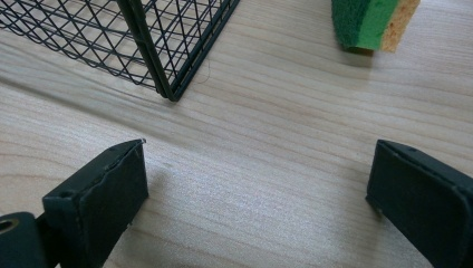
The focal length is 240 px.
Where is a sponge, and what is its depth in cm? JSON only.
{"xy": [369, 20], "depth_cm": 11.1}
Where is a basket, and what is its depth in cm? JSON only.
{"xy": [145, 41], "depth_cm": 8.3}
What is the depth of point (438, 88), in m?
0.122
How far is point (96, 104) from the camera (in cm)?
11.8
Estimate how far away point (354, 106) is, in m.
0.117
